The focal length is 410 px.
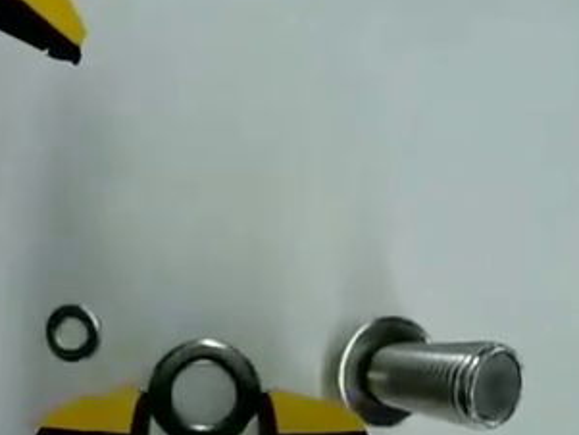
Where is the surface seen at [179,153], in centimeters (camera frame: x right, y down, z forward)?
(-3.9, -2.3, 14.1)

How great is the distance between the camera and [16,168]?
12.6 cm

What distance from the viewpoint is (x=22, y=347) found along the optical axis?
110mm

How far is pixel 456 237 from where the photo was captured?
15.8cm

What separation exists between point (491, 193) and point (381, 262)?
0.221 ft

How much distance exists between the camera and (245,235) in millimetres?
138

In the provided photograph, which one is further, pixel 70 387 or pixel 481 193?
pixel 481 193

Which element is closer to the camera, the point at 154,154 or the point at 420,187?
the point at 154,154

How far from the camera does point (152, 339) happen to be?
0.12 meters

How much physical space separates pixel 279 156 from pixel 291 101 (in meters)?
0.03

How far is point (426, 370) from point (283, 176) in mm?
85

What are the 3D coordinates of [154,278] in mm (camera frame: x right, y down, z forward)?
(-44, 20, 127)

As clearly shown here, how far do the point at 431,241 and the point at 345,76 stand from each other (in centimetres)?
7.7

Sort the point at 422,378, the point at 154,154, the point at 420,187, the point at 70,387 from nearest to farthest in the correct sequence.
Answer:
the point at 422,378 < the point at 70,387 < the point at 154,154 < the point at 420,187

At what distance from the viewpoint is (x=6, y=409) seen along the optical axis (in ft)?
0.34

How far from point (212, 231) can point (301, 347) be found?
0.05 metres

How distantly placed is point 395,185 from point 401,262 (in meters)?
0.03

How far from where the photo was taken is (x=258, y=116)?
0.501ft

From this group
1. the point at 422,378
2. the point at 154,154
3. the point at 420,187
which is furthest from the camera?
the point at 420,187

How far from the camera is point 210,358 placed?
12.4cm

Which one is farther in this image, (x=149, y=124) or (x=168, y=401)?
(x=149, y=124)

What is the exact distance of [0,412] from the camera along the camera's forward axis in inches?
3.98

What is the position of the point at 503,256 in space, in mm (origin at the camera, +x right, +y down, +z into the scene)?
(95, 17, 161)
